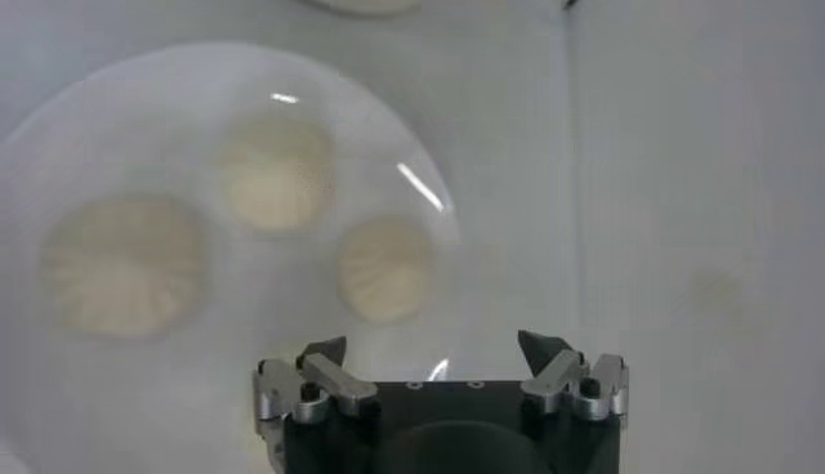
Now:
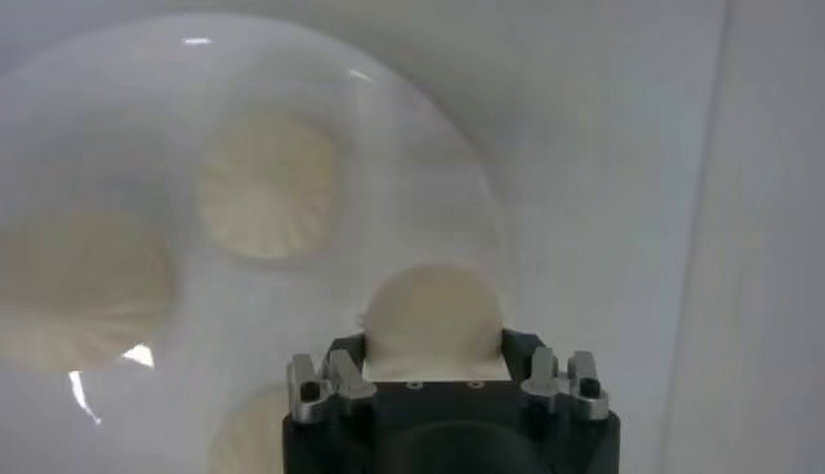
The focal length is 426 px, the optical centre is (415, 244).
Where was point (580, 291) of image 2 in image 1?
[507, 250]
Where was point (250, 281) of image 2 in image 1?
[262, 250]
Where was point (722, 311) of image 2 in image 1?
[605, 255]
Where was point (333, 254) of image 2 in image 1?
[325, 226]
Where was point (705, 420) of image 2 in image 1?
[609, 338]
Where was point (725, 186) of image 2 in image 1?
[591, 167]
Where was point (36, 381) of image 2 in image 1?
[85, 346]
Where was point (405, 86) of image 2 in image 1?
[370, 94]
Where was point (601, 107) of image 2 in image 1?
[501, 114]
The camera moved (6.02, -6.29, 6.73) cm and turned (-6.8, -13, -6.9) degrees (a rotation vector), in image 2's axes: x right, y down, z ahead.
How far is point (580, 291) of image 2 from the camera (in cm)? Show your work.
Same point in image 1: (507, 250)
Lens distortion: small
Corrected for the turn = (507, 250) rotated by (6.8, 13, 6.9) degrees = (617, 216)
Parallax in y = 216 - 291 = -75 px
Pixels from centre = 216 - 244 = -28 px
Depth = (focal length * move down - pixels from centre * move ahead) / parallax = (426 * (-6.29) - (-28) * 6.73) / (-75) = (-2679.54 - (-188.44)) / (-75) = -2491.1 / (-75) = 33.2 cm
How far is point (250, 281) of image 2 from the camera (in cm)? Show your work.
Same point in image 1: (262, 250)
Lens distortion: small
Corrected for the turn = (262, 250) rotated by (6.8, 13, 6.9) degrees = (367, 188)
Parallax in x = 367 - 250 = 117 px
Pixels from centre = 367 - 415 = -48 px
Depth = (focal length * move right - pixels from centre * move ahead) / parallax = (426 * 6.02 - (-48) * 6.73) / 117 = (2564.52 - (-323.04)) / 117 = 2887.56 / 117 = 24.7 cm
